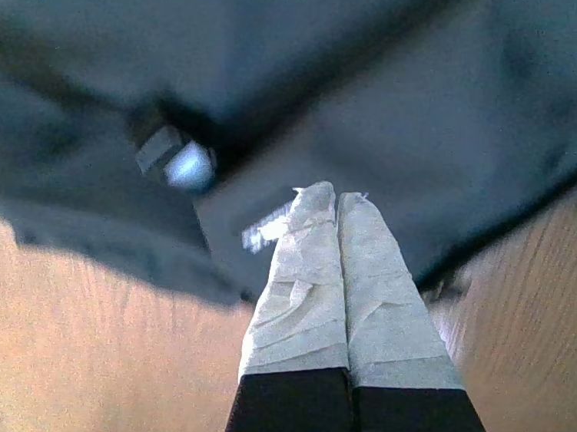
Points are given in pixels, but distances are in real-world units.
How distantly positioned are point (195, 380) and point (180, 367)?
2.1 centimetres

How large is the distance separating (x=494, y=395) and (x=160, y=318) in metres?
0.297

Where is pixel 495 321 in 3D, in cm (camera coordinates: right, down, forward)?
(15.6, 8.0, 37.4)

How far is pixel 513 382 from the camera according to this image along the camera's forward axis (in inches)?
15.98

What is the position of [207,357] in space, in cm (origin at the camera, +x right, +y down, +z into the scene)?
(-7.6, 13.2, 46.2)

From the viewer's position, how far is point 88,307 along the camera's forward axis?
0.453 metres

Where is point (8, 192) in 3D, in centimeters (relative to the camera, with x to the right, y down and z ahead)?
(-15.1, -1.3, 26.5)

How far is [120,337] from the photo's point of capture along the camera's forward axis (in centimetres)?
47.0

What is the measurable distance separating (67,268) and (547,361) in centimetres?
40.3

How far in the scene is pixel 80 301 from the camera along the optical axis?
450 mm

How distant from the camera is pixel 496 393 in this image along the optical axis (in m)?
0.417

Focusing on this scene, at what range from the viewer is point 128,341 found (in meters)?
0.471

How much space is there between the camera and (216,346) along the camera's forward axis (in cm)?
45.1

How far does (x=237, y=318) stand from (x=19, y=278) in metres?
0.206

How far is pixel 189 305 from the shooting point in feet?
1.395

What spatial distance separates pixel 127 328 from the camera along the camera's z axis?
1.509 ft
